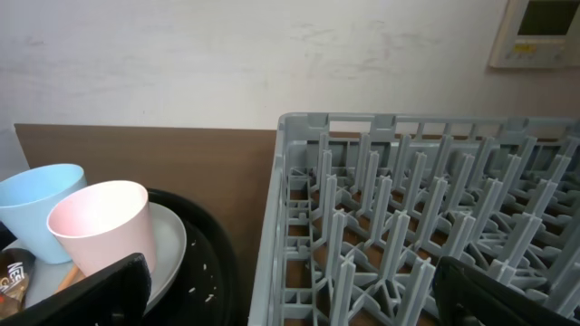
Prompt: Is the separation between the pink cup at (100, 220) and the tool tip below 20 cm? Write 1 for yes and 0 for no.
Response: 0

Prompt: Is the separation between the pale plate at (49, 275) and the tool tip below 70 cm? Write 1 for yes and 0 for no.
Response: 1

Prompt: Is the separation between the small light-blue cup at (37, 188) and the tool tip below 80 cm? Write 1 for yes and 0 for no.
Response: 1

